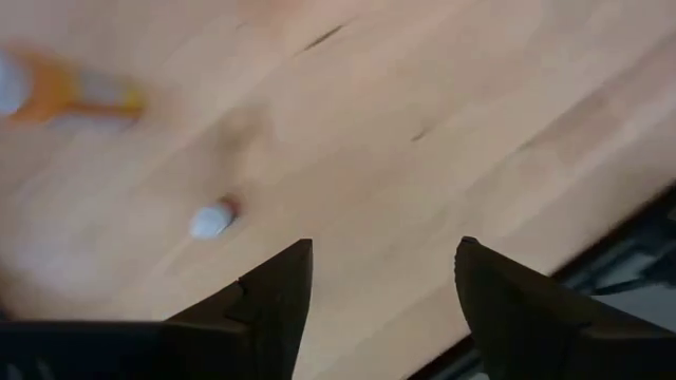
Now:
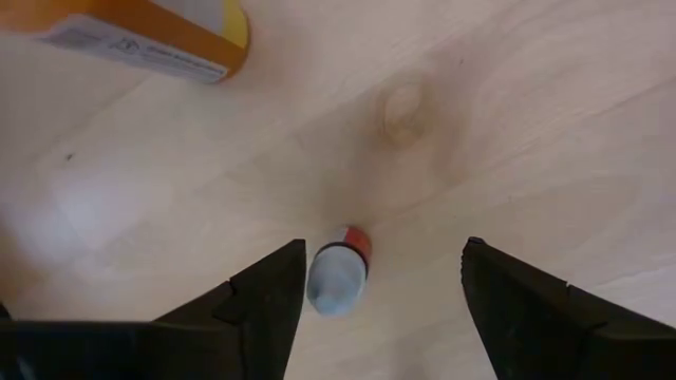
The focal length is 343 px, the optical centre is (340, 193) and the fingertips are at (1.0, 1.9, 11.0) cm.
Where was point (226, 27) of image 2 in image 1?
[126, 101]
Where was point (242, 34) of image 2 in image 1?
[136, 101]
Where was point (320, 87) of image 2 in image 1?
[191, 120]
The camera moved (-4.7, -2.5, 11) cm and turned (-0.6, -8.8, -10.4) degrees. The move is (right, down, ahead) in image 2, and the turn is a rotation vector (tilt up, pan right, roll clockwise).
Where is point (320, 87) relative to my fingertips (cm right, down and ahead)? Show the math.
Match in image 1: (191, 120)
Lens distortion: small
Without the rotation = (191, 120) rotated by (0.6, 8.8, 10.4) degrees = (264, 100)
Disparity in x = 264 − 320 = -56 px
Pixels from centre = 264 − 340 = -76 px
Depth = (focal length × move right − pixels from centre × move ahead) ÷ disparity = (343 × (-4.7) − (-76) × 11) ÷ (-56) = (-1612.1 − (-836)) ÷ (-56) = -776.1 ÷ (-56) = 13.9 cm
Right of the camera = (x − centre x) × depth ÷ focal length = (320 − 340) × 13.9 ÷ 343 = -0.8 cm
Down from the camera = (y − centre y) × depth ÷ focal length = (87 − 193) × 13.9 ÷ 343 = -4.3 cm
Offset = (right, down, depth) − fingertips = (-0.8, -4.3, 13.9) − (1.0, 1.9, 11.0) = (-1.8, -6.2, 2.9) cm
Between the fingers? no
